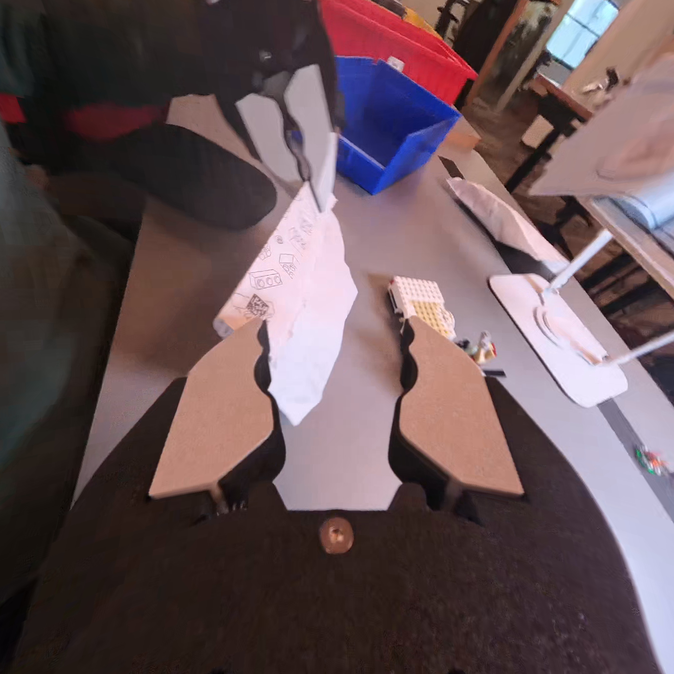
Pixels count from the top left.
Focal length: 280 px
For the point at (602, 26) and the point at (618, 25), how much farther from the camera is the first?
~96.6 cm
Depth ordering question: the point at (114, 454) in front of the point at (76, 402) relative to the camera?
yep
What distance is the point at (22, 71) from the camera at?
~25.9 cm
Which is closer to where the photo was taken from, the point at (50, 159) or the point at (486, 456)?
the point at (486, 456)
